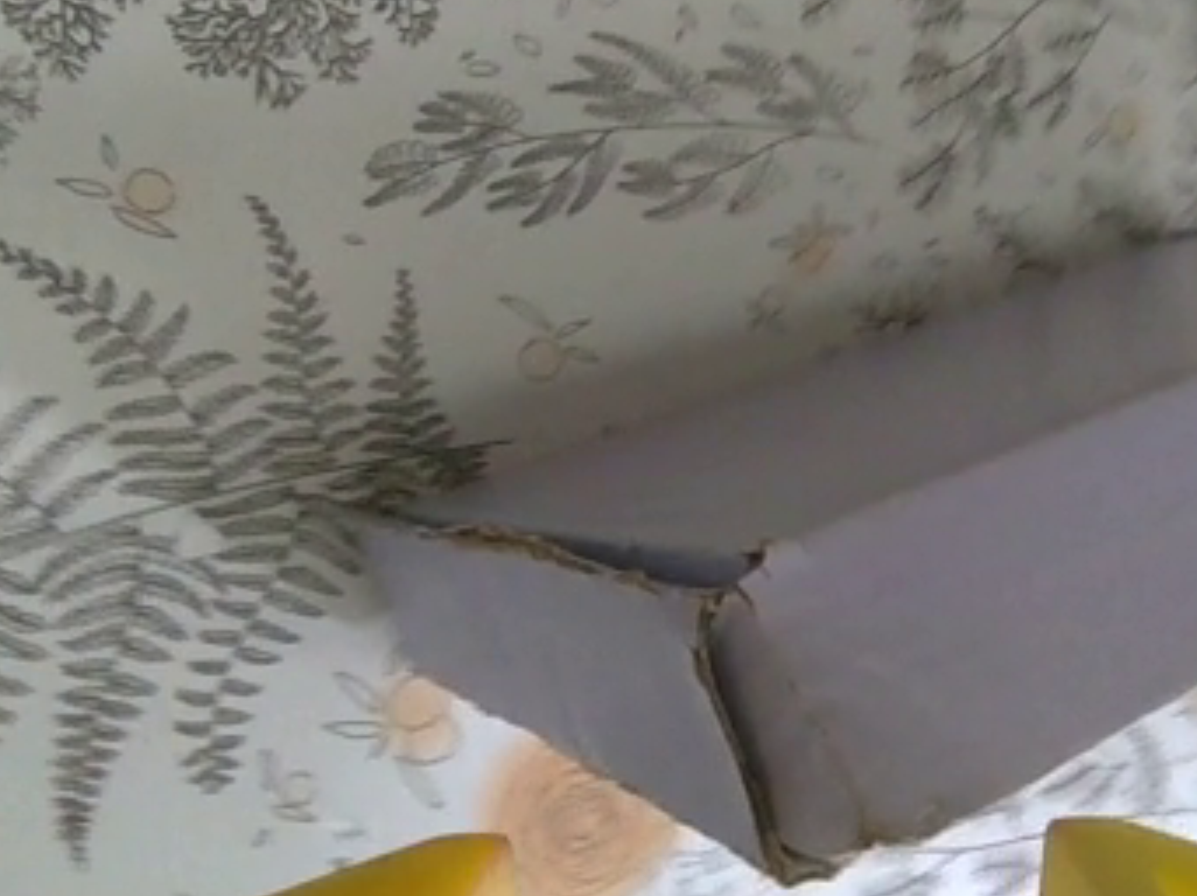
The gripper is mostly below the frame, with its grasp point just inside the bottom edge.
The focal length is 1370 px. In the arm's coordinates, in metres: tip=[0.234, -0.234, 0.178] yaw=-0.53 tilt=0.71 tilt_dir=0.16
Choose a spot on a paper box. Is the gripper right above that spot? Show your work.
Paper box: pixel (841, 600)
Where the gripper would land: (251, 585)
Gap right in the picture ≈ 0.026 m
Gap up in the picture ≈ 0.014 m
Picture right, in the arm's axes = (cos(yaw), sin(yaw)) = (cos(-0.53), sin(-0.53)) = (0.863, -0.506)
Picture up, in the arm's axes = (-sin(yaw), cos(yaw)) = (0.506, 0.863)
Move = gap right · picture right + gap up · picture up = 0.026 · (0.863, -0.506) + 0.014 · (0.506, 0.863) = (0.030, -0.001) m
Target = tip + move = (0.234, -0.234) + (0.030, -0.001) = (0.264, -0.235) m
Length of the move = √(0.030² + (-0.001)²) = 0.030 m
Lined up (within 0.02 m)? 0.030 ≥ 0.02, so no
